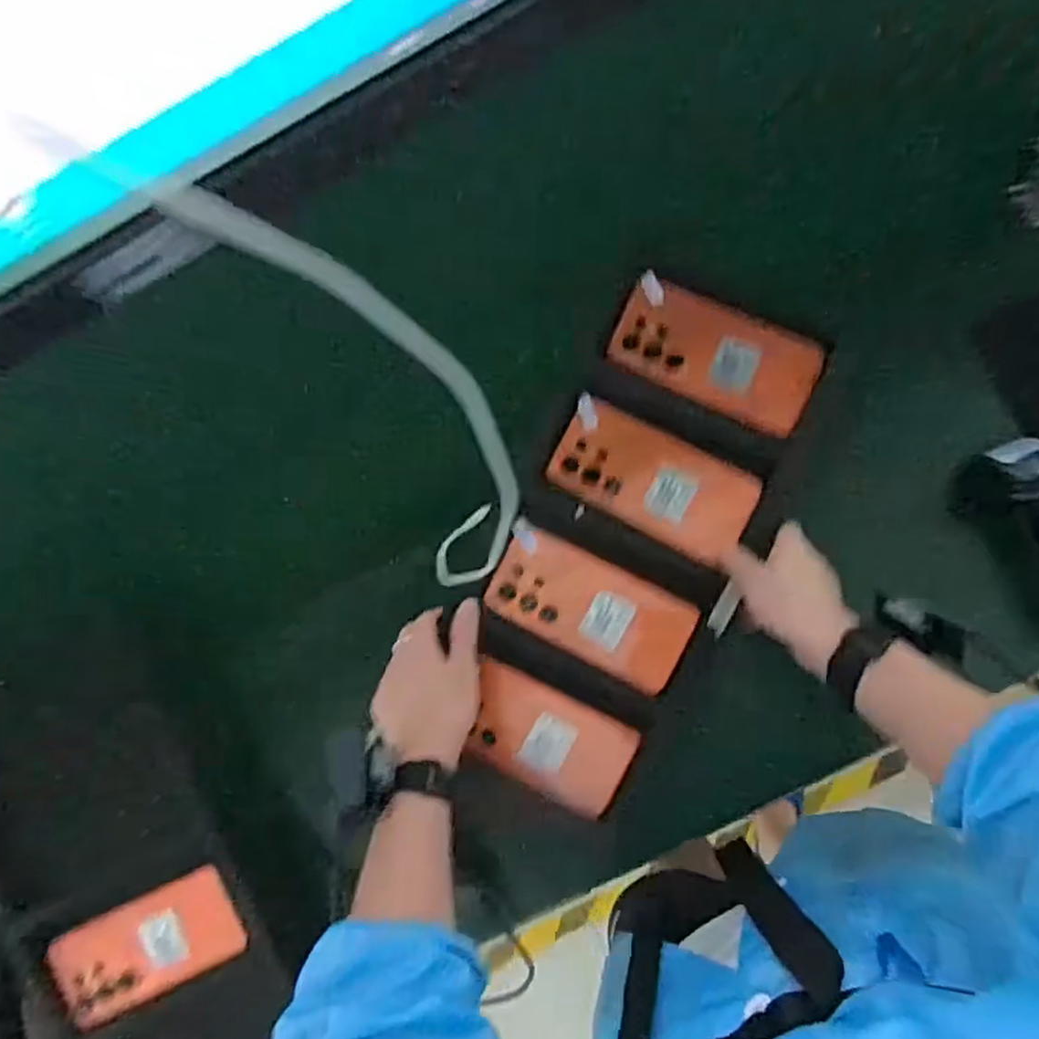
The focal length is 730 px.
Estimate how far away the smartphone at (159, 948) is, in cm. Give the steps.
Edges: (58, 993), (234, 902)
Actual size parallel to the image plane ≈ 17.1 cm
Size in the image = √((234 − 58)² + (993 − 902)²) = 198 px
Distance from the camera = focal length × actual size / size in the image = 730 × 17.1 / 198 = 63.0 cm
